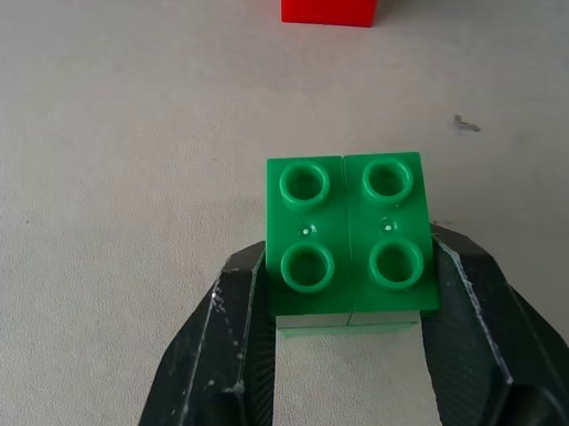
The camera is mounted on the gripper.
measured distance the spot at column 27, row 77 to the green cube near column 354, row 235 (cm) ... 12.5
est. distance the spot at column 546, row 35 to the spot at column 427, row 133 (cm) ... 6.2
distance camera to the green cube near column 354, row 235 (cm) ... 8.7
